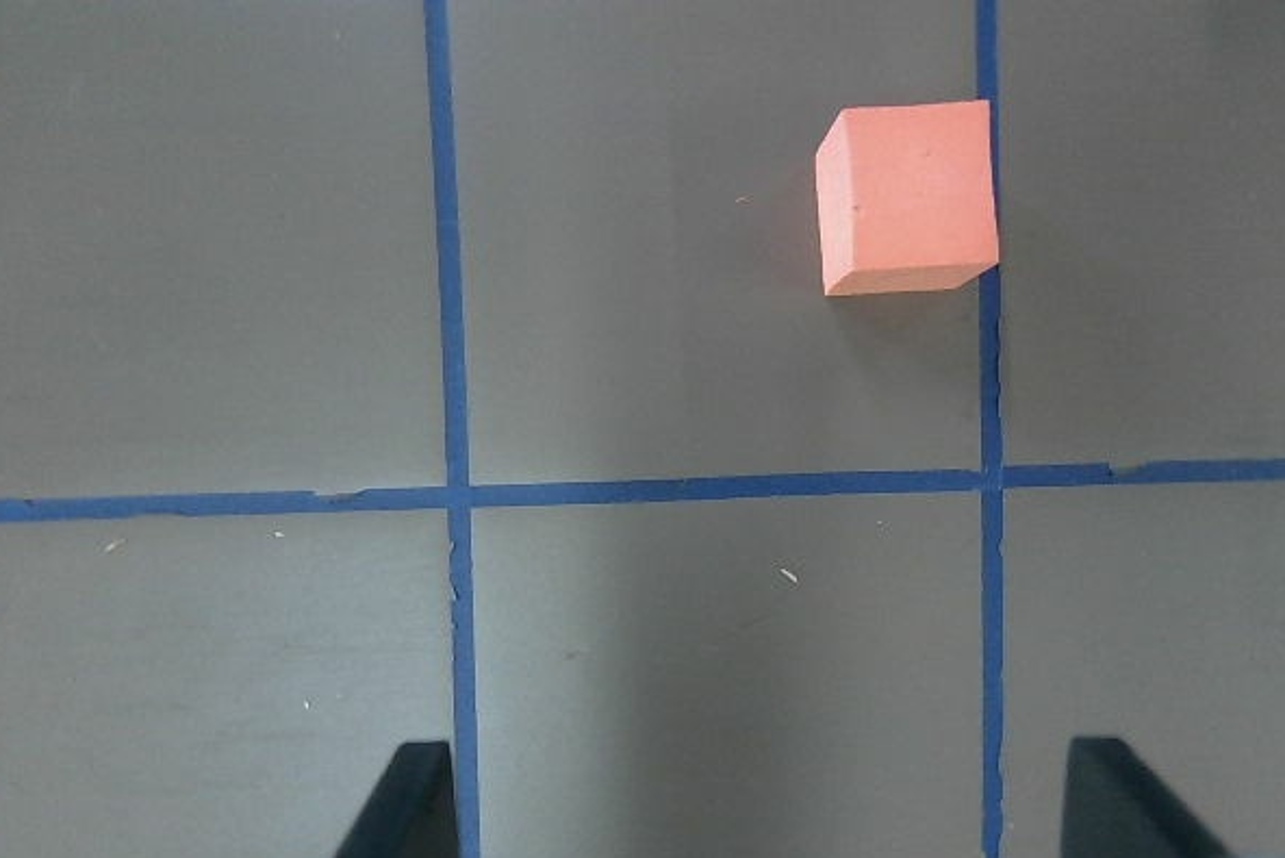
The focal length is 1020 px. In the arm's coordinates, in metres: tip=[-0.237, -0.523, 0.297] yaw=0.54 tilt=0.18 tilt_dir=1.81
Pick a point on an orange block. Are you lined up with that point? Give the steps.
Orange block: pixel (906, 183)
Where the gripper would land: (690, 582)
Offset right in the picture: about 0.083 m
Offset up in the picture: about 0.160 m
Picture right, in the arm's axes = (cos(yaw), sin(yaw)) = (cos(0.54), sin(0.54)) = (0.858, 0.514)
Picture up, in the arm's axes = (-sin(yaw), cos(yaw)) = (-0.514, 0.858)
Move = offset right * picture right + offset up * picture up = 0.083 * (0.858, 0.514) + 0.160 * (-0.514, 0.858) = (-0.011, 0.180) m
New position = tip + move = (-0.237, -0.523) + (-0.011, 0.180) = (-0.248, -0.343) m
Length of the move = sqrt((-0.011)^2 + 0.180^2) = 0.180 m
Lined up (within 0.02 m)? 0.180 >= 0.02, so no
